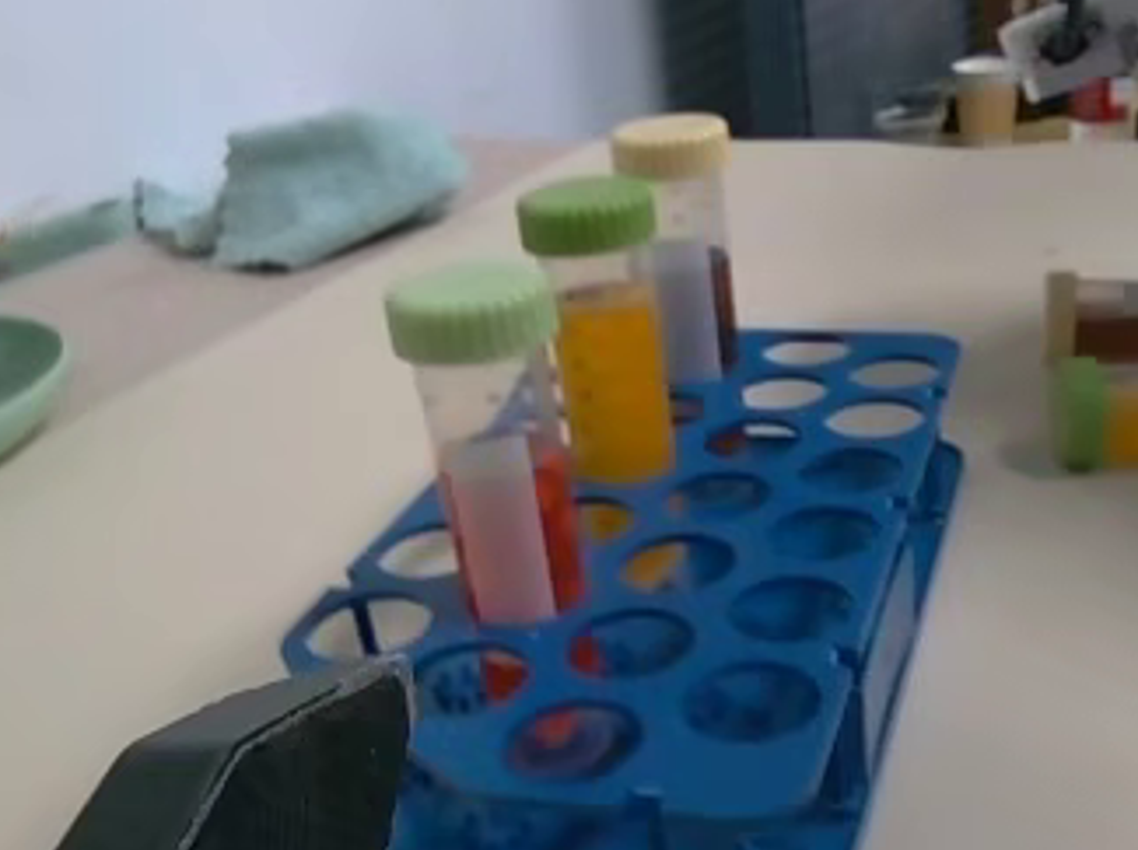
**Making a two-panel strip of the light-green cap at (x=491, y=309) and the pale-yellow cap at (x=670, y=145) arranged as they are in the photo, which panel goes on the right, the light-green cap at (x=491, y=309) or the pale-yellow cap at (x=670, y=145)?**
the pale-yellow cap

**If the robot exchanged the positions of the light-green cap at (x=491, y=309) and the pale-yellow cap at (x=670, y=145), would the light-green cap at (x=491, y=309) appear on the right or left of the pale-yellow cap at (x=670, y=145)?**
right

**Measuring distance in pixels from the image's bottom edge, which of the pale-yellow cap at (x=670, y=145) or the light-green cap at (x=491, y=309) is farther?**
the pale-yellow cap

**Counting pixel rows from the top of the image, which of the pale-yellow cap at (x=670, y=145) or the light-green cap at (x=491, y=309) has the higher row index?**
the light-green cap

